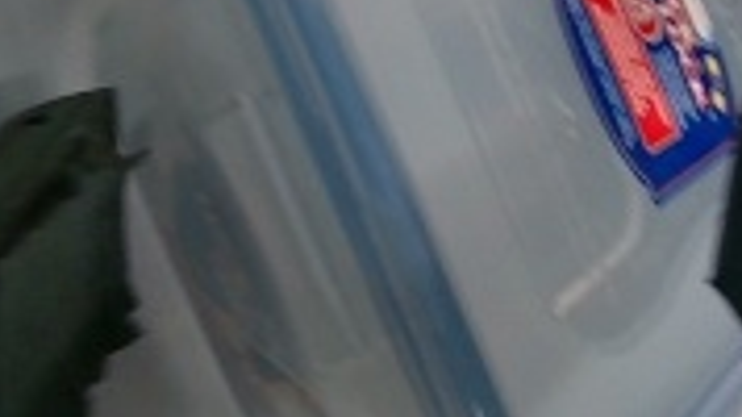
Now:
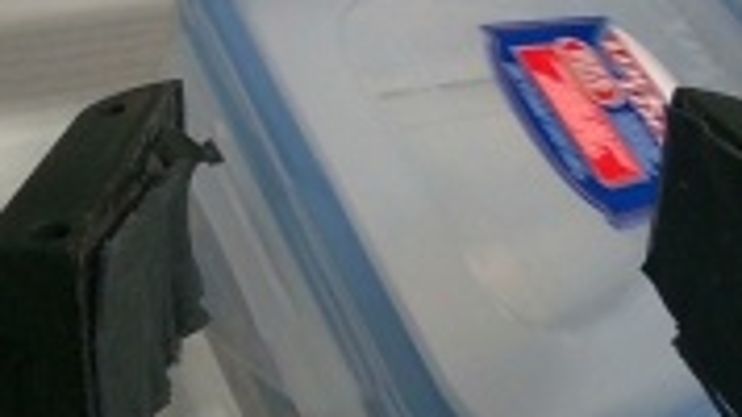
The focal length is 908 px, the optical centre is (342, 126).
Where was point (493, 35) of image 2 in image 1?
moved
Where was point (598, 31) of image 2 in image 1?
moved
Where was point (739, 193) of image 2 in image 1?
on the gripper
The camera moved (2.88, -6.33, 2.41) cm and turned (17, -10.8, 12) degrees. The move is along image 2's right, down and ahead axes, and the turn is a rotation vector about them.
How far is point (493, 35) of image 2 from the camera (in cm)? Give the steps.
Same point in image 1: it moved, so can't triangulate
Depth ≈ 13.2 cm
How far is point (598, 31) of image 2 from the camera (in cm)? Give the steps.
Same point in image 1: it moved, so can't triangulate
Depth ≈ 14.4 cm
